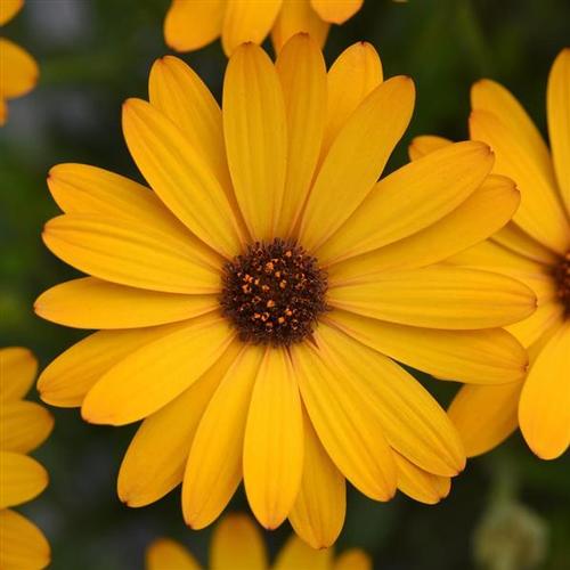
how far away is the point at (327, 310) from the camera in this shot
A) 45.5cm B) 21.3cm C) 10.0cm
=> B
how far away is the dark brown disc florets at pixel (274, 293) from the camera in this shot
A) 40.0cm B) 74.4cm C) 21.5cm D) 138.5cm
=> C
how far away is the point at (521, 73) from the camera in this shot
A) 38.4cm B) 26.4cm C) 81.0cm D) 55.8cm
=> B
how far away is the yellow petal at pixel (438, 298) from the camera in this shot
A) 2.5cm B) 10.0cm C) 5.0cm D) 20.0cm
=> D
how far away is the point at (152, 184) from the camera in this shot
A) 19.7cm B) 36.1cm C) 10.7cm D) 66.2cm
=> A
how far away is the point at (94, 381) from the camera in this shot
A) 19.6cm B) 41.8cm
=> A
